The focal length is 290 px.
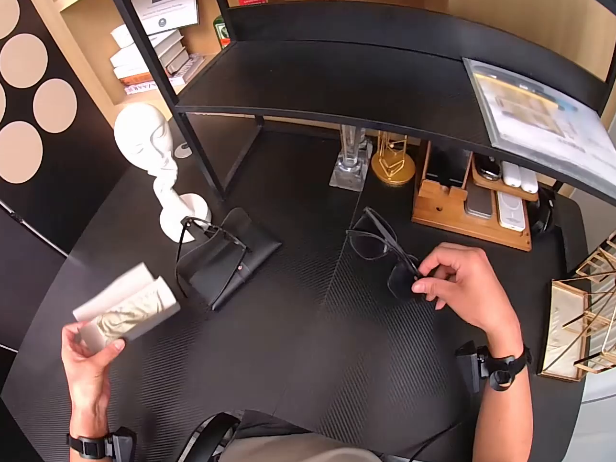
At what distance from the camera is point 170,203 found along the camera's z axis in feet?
1.57

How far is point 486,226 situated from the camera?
0.50m

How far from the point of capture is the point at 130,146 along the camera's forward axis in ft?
1.21

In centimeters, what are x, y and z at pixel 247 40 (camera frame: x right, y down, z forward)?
(-10.1, -37.1, 47.4)

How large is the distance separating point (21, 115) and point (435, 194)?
0.92 m

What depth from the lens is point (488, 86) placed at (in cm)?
34.0

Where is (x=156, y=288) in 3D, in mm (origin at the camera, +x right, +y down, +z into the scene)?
(-237, 94, 413)

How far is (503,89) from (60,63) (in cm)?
96.8

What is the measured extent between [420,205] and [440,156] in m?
0.23

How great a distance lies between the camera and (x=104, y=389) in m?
0.30

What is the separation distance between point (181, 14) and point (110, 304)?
909 mm

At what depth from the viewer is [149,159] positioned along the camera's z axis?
0.40 m

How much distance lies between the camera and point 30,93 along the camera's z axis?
0.39m

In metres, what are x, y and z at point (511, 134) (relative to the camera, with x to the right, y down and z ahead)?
(0.254, -0.110, 0.276)

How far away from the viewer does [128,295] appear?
15.30 inches

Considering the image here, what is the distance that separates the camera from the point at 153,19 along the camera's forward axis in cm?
72.1
